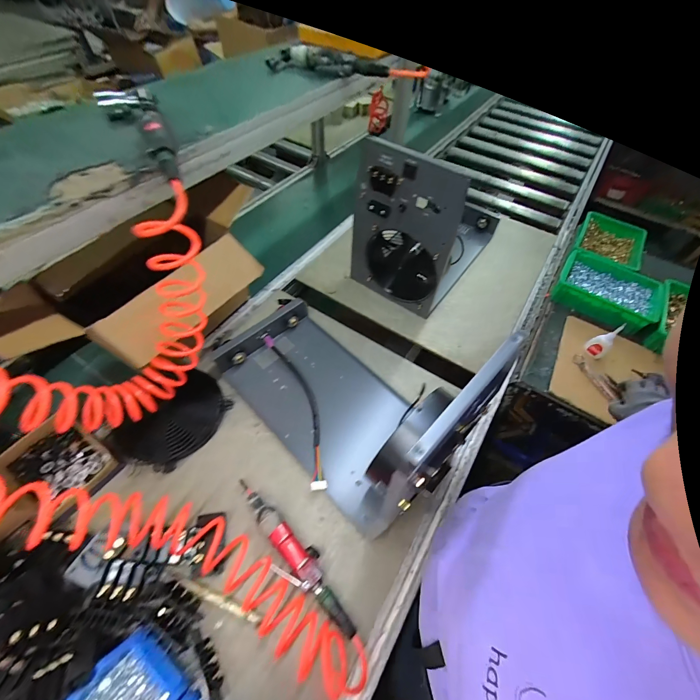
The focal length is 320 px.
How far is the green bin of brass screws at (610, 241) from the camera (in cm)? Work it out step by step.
Opposite edges: (580, 227), (643, 251)
True size ≈ 21.3 cm
Size in the image = √((643 - 580)² + (251 - 227)²) = 67 px
Distance from the camera = focal length · true size / size in the image = 320 · 21.3 / 67 = 101.7 cm
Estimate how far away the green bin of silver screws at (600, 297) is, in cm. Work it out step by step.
Opposite edges: (559, 273), (660, 318)
True size ≈ 30.8 cm
Size in the image = √((660 - 559)² + (318 - 273)²) = 111 px
Distance from the camera = focal length · true size / size in the image = 320 · 30.8 / 111 = 88.8 cm
